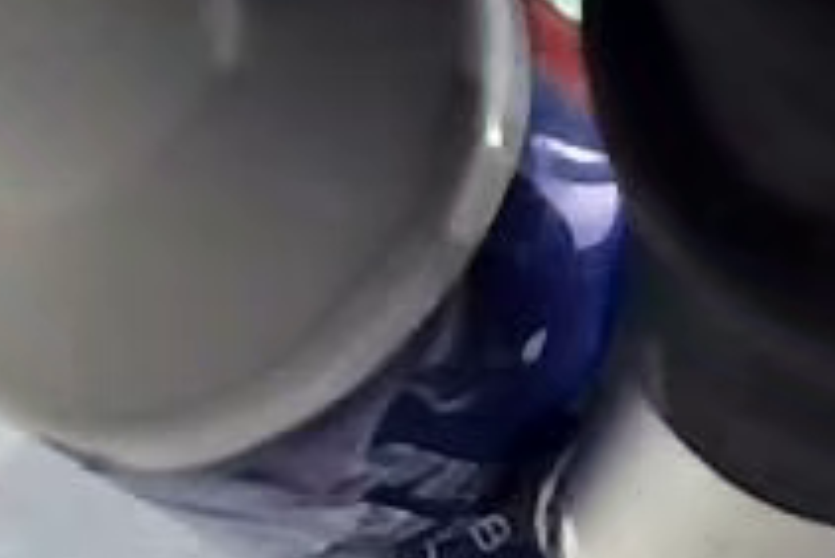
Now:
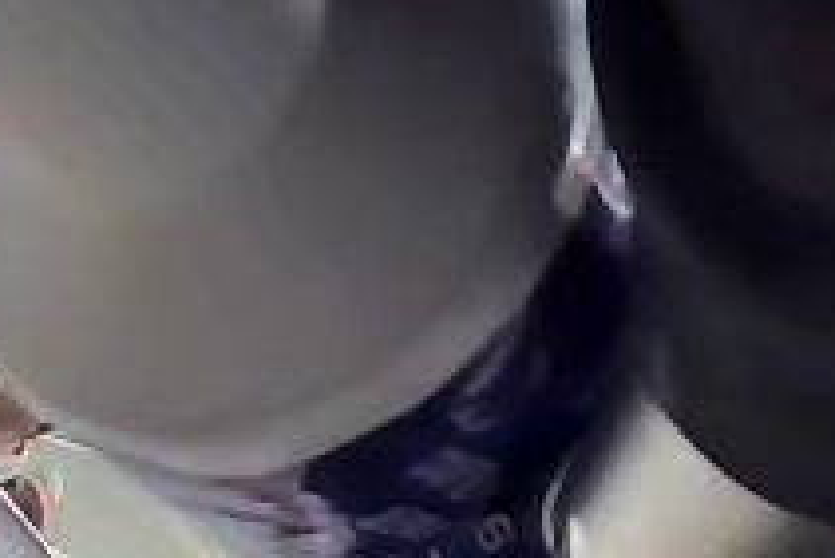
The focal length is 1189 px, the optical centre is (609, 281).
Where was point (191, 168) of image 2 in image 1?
moved
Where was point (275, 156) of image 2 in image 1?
moved
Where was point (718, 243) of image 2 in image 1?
on the gripper
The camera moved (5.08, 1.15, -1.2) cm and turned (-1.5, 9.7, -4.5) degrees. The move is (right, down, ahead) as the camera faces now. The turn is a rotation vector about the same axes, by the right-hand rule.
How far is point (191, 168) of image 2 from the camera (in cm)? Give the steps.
Match in image 1: it moved, so can't triangulate
Estimated depth ≈ 8.3 cm
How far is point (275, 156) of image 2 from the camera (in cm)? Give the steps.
Match in image 1: it moved, so can't triangulate
Estimated depth ≈ 8.6 cm
